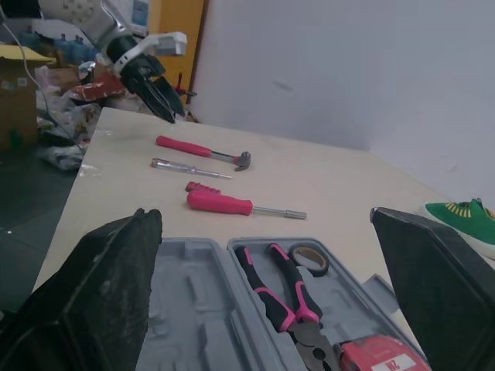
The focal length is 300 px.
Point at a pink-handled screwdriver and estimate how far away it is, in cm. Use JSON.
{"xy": [199, 200], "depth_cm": 38.1}
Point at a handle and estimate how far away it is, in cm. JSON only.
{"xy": [281, 316], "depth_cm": 23.3}
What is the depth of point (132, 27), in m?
0.450
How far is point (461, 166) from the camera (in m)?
0.700
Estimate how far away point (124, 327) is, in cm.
6.6
